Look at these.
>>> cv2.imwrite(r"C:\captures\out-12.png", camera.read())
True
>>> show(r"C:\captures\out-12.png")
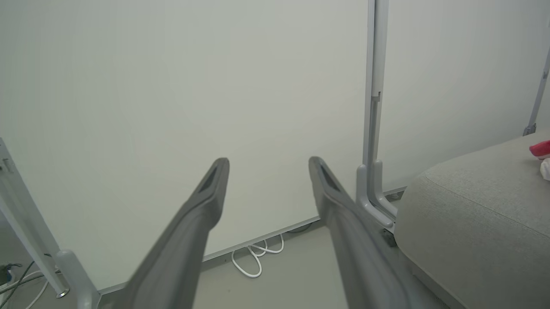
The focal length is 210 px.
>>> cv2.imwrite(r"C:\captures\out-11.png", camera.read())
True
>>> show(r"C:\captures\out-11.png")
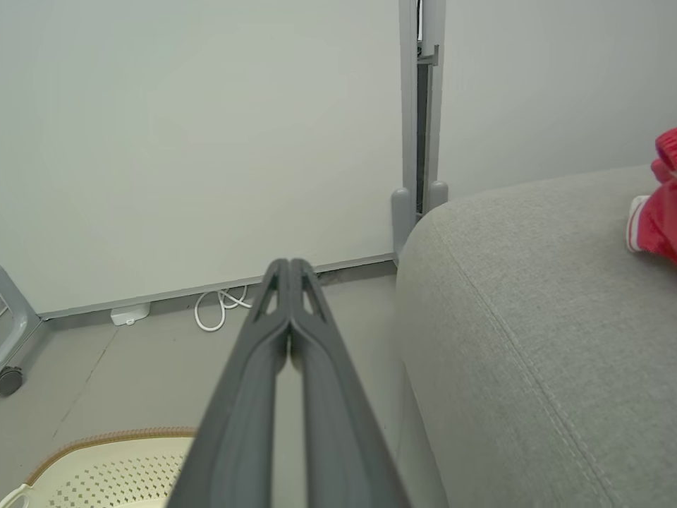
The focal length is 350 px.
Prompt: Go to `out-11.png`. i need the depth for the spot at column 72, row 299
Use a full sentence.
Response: The spot at column 72, row 299 sits 76.8 centimetres from the camera.

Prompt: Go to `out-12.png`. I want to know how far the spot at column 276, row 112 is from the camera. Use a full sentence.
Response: The camera is separated from the spot at column 276, row 112 by 61.2 centimetres.

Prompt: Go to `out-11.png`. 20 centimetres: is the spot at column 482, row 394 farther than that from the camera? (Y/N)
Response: Y

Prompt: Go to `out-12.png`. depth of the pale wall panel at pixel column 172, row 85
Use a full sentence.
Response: The picture puts the pale wall panel at pixel column 172, row 85 at a depth of 50.1 centimetres.

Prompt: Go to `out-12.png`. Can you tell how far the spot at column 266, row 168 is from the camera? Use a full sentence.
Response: The distance from the camera to the spot at column 266, row 168 comes out to 65.4 centimetres.

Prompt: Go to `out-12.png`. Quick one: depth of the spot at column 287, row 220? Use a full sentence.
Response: The spot at column 287, row 220 lies at roughly 74.5 centimetres from the camera.

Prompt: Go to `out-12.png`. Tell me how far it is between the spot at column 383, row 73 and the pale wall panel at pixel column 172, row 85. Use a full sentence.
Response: A straight line from the spot at column 383, row 73 to the pale wall panel at pixel column 172, row 85 would be 65.4 centimetres long.

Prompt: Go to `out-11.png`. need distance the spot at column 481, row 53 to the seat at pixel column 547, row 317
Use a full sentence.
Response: As the crow flies, the spot at column 481, row 53 to the seat at pixel column 547, row 317 is 54.5 centimetres.

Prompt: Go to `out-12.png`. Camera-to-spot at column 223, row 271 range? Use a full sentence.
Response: Measured from the camera, the spot at column 223, row 271 is 70.2 centimetres away.

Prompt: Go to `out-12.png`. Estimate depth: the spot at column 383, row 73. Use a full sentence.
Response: The spot at column 383, row 73 appears at a camera distance of 70.4 centimetres.

